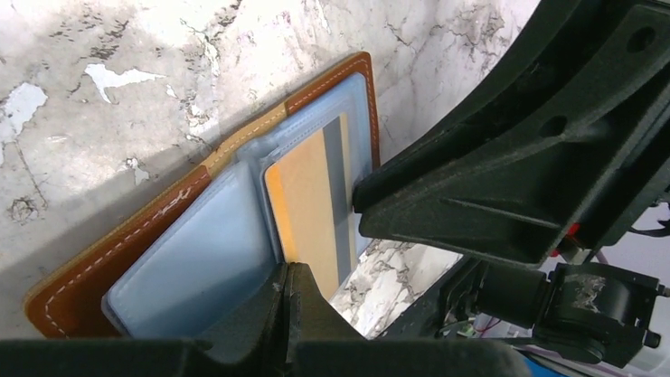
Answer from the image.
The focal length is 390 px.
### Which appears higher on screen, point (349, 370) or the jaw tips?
The jaw tips.

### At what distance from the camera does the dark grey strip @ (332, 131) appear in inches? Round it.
6

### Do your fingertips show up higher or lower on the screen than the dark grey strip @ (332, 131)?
Lower.

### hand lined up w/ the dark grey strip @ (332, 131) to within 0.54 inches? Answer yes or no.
No.

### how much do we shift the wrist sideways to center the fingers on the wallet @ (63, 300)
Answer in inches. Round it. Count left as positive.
2

